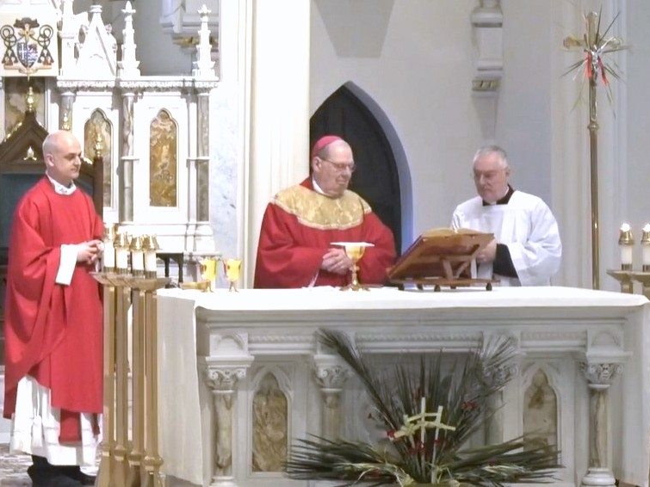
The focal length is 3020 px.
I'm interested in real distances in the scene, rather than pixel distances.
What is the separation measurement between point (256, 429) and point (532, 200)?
3701 millimetres

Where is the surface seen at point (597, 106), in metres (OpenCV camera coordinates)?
(2.19, -1.10, 24.32)

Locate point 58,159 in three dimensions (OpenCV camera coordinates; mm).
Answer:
(-1499, -473, 17031)

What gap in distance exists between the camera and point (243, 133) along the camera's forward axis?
2279 cm

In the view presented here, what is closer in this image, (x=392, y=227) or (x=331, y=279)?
(x=331, y=279)

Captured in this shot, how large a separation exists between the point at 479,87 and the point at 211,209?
3890mm

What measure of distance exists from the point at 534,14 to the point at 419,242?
40.5 feet

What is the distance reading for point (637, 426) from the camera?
1411cm

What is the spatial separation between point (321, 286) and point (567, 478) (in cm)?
261

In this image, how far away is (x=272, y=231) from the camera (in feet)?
55.0

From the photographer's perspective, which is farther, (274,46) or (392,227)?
(392,227)

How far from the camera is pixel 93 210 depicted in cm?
1759

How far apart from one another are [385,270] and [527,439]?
285cm

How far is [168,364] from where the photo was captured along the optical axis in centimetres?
1408

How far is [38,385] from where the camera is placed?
16.9 m

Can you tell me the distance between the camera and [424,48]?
1122 inches

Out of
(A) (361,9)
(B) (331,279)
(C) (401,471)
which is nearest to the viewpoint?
(C) (401,471)

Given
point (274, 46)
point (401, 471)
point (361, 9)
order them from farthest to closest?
point (361, 9) → point (274, 46) → point (401, 471)

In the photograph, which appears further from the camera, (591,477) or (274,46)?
(274,46)

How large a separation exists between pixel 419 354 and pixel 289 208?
3.08 meters

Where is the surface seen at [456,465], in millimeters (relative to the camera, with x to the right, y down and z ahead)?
(574, 969, 13172)

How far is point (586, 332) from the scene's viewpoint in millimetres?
13986

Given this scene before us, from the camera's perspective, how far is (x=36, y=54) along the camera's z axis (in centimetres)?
2562
